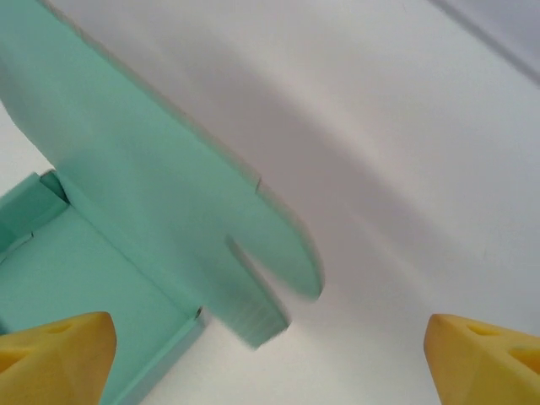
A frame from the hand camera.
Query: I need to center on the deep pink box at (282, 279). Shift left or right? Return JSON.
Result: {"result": null}
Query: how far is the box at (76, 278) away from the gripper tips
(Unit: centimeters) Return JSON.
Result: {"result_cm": 20.4}
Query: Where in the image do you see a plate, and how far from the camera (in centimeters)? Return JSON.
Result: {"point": null, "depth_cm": null}
